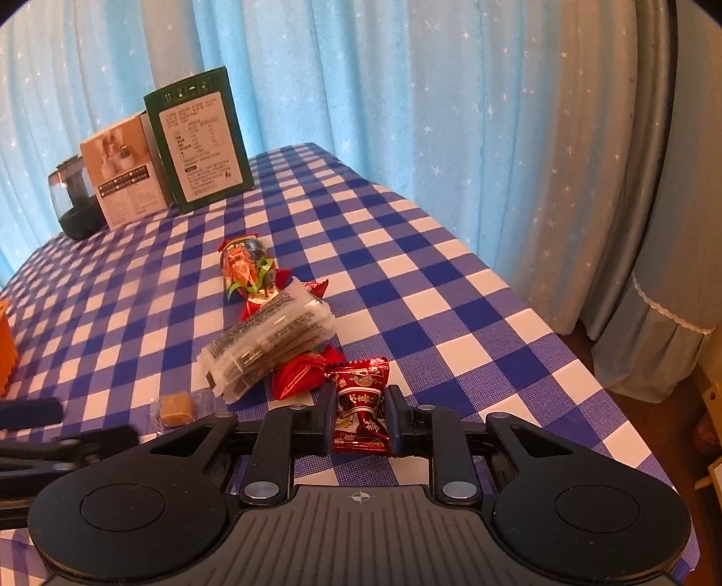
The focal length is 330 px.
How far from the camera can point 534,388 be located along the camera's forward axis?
0.185 m

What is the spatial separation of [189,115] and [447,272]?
0.420 metres

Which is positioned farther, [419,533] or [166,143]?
[166,143]

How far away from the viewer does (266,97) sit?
24.80 inches

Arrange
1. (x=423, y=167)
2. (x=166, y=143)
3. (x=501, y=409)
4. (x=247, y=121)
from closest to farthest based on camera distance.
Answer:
(x=501, y=409) < (x=166, y=143) < (x=247, y=121) < (x=423, y=167)

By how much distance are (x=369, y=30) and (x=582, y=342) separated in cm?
128.2

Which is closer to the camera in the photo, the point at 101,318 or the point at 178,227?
the point at 101,318

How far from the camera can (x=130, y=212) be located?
49.7cm

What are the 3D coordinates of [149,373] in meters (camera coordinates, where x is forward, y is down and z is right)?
(0.232, 0.049, -0.170)

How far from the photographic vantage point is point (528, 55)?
0.600 meters

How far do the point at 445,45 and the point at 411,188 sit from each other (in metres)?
0.396

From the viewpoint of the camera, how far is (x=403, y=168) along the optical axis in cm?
80.9

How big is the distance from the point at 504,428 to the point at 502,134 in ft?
2.949

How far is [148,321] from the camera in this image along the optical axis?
28.1 cm

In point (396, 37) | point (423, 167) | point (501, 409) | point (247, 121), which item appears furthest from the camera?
point (423, 167)

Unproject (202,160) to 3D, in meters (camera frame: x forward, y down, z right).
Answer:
(0.431, -0.228, -0.237)

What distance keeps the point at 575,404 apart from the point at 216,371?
0.721 ft

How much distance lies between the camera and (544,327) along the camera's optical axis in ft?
0.716

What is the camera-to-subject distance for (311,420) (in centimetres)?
9.6

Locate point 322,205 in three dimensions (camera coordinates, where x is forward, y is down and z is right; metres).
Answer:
(0.401, -0.132, -0.047)

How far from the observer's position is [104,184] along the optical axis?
44.9cm

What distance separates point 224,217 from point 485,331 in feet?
1.178

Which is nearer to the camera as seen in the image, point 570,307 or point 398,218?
point 398,218
